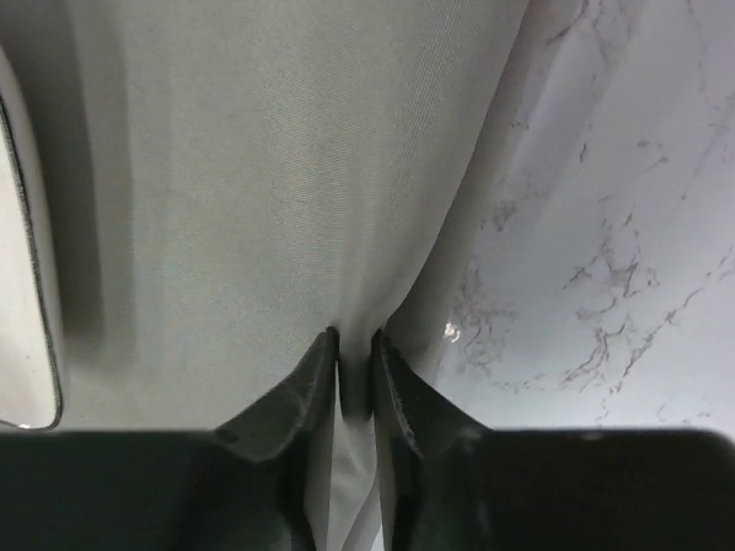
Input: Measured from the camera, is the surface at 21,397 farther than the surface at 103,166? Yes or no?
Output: yes
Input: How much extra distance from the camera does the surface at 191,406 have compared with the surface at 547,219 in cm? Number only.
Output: 6.4
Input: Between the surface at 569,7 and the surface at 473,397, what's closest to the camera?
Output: surface at 569,7
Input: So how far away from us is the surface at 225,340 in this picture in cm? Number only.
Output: 16.9
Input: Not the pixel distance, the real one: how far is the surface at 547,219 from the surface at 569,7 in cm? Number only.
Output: 4.9
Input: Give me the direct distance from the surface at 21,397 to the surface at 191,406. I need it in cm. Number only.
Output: 6.1
